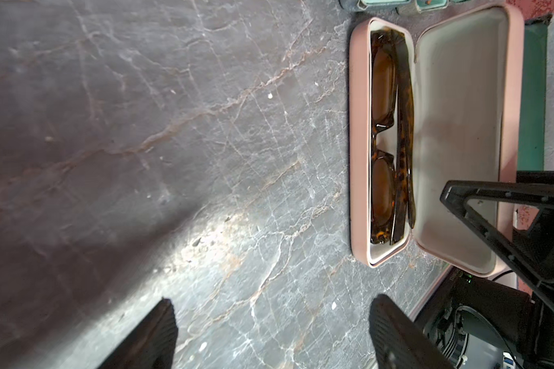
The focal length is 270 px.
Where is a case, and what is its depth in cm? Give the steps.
Pixel: (465, 56)
Edges: (429, 252), (437, 24)
Size in pixels = sqrt((437 - 429)^2 + (252 - 24)^2) = 228 px
Physical size: about 16.9 cm
Distance = focal length * physical size / size in pixels = 270 * 16.9 / 228 = 20.0 cm
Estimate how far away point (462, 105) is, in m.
0.188
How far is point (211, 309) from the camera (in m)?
0.137
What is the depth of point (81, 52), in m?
0.099
